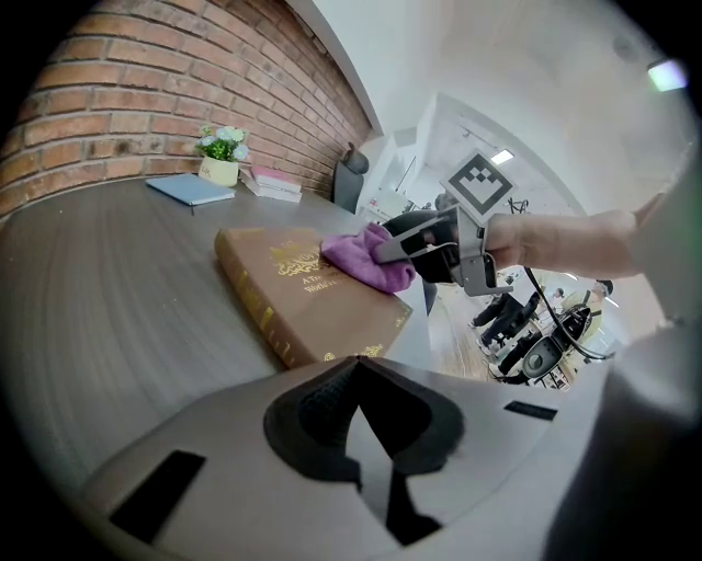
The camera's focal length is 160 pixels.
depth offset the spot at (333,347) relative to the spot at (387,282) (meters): -0.10
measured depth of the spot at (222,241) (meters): 0.16
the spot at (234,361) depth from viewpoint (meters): 0.11
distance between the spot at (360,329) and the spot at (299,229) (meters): 0.19
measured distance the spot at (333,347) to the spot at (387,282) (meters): 0.13
